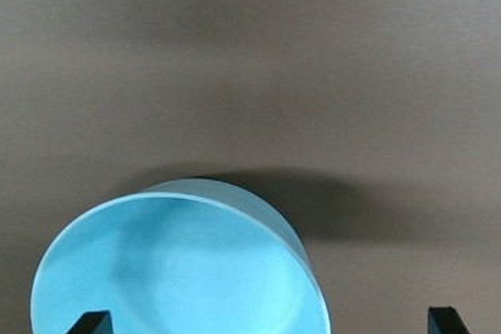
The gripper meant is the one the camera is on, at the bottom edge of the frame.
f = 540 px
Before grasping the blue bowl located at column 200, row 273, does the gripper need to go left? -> yep
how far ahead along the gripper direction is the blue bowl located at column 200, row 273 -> Roughly 88 mm.
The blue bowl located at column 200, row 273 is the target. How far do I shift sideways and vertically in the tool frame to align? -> Left by 39 mm and down by 20 mm.
